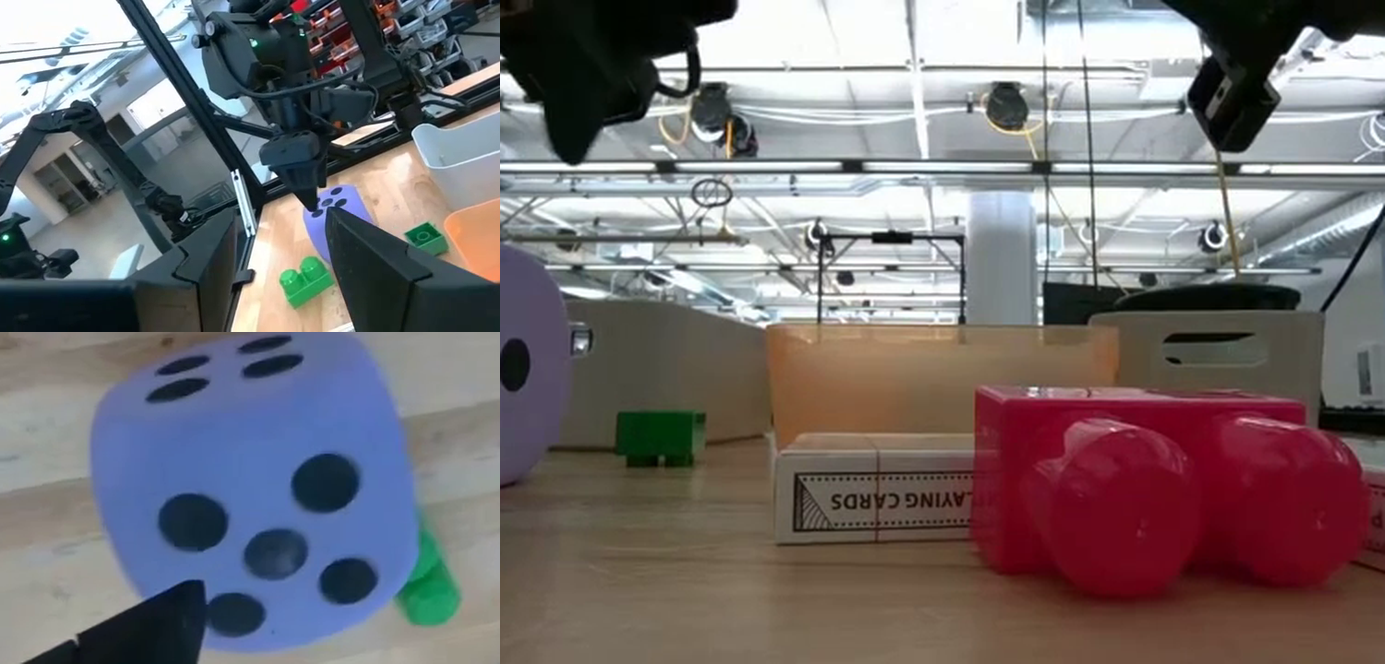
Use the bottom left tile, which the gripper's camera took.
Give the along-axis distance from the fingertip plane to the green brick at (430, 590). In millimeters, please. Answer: Around 85 mm forward.
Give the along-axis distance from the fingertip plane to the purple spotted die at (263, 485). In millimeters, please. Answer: Around 8 mm forward.
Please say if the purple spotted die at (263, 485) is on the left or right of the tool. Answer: From what I can see, left.
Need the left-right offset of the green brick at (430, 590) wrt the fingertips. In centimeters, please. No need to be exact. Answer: Something like 4 cm to the right.
